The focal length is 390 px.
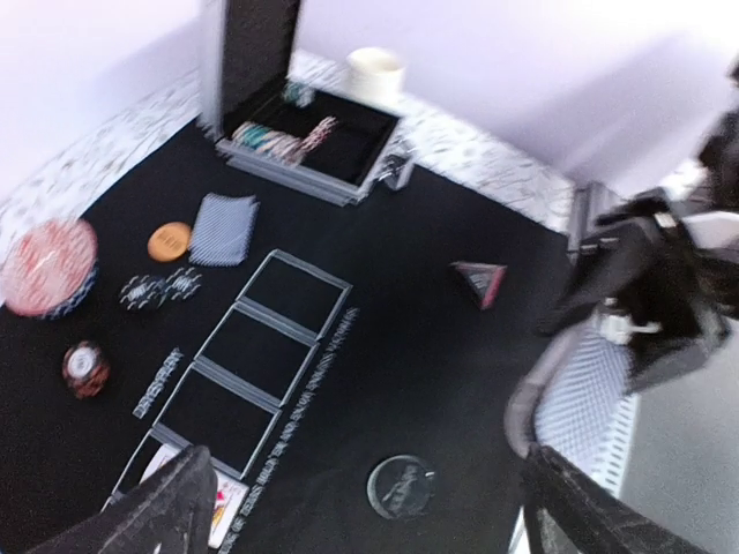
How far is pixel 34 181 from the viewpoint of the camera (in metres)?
0.425

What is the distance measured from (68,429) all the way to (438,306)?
1.342 feet

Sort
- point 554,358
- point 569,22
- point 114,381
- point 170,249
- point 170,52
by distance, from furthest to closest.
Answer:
point 170,52 → point 569,22 → point 170,249 → point 114,381 → point 554,358

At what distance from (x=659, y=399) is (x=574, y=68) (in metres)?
0.535

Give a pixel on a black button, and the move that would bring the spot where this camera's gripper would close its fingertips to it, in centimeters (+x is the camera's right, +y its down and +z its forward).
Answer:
(402, 487), offset (3.2, 14.1, 22.2)

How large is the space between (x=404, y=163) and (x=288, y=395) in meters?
0.363

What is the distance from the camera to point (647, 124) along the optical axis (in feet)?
1.755

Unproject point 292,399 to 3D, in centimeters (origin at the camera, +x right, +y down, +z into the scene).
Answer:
(-6.8, 11.8, 34.7)

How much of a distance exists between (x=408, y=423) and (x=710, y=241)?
0.965ft

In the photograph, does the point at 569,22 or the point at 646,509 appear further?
the point at 569,22

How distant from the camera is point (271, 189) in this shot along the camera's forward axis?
0.486 meters

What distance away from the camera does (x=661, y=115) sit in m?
0.511

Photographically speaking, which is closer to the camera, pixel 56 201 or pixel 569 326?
pixel 569 326

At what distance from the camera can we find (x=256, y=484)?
0.297 metres

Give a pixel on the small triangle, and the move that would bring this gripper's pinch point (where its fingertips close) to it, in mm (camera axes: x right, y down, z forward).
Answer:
[478, 282], offset (134, -40, 365)

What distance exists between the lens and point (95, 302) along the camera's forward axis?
35.3 centimetres

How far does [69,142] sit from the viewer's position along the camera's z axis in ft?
1.544

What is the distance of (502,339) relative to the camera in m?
0.426

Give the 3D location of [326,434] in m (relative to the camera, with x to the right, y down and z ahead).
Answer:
(-0.036, 0.147, 0.335)
